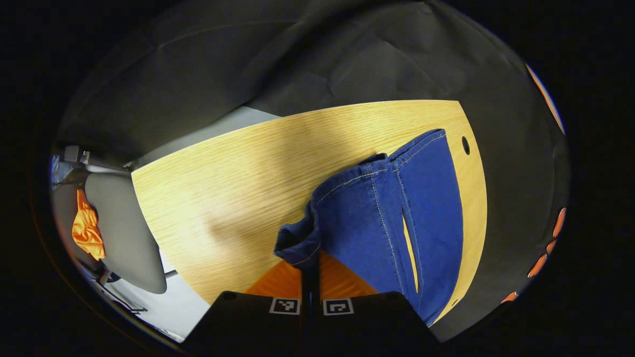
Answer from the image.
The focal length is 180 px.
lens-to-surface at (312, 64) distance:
55cm.
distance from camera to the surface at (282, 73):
59cm.
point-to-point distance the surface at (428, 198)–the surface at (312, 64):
67cm.
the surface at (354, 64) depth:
53cm.
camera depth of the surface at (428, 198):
23cm.
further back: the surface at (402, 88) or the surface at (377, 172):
The surface at (402, 88).
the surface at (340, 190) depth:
18cm.
